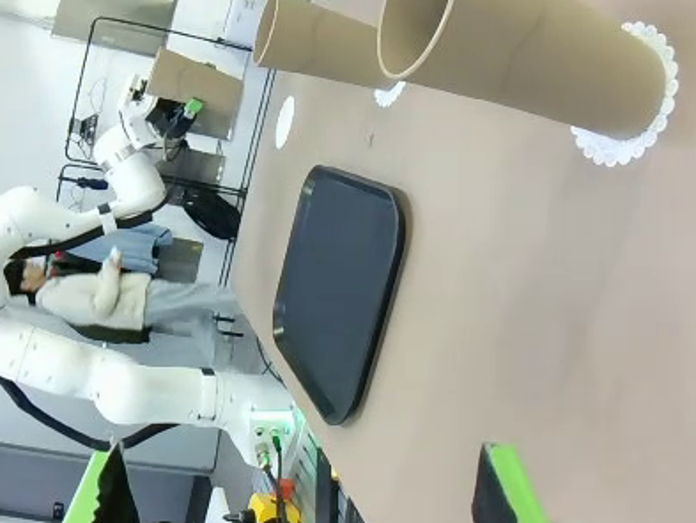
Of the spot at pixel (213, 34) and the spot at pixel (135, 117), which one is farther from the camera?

Of the spot at pixel (135, 117) and the spot at pixel (213, 34), the camera is farther from the spot at pixel (213, 34).

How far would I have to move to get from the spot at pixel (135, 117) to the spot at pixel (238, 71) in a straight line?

The spot at pixel (238, 71) lies at a distance from the spot at pixel (135, 117) of about 3373 mm.

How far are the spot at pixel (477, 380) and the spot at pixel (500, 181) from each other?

As the crow flies, the spot at pixel (477, 380) to the spot at pixel (500, 181) is 156 mm.

